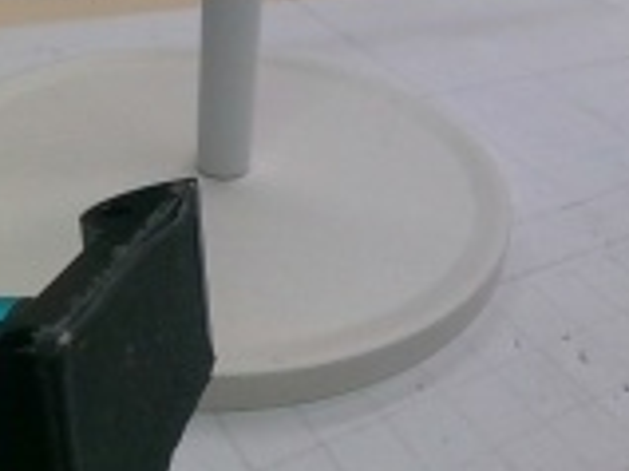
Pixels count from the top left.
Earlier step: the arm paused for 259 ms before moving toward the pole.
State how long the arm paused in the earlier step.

259 ms

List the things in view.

Round off-white base, grey pole, black gripper finger

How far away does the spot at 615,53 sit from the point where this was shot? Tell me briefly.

I'd say 47.2 cm.

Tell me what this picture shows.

A black gripper finger is in front of a round, off-white base with a light grey upright pole, on a pale surface with faint lines.

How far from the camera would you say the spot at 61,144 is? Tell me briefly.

Close to 32.2 cm.

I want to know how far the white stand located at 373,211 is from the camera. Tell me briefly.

Its depth is about 30.2 cm.

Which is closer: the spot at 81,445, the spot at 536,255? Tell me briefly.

The spot at 81,445 is closer to the camera.

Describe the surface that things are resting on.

It is a pale, whitish surface marked with faint grid lines and a few small dark specks.

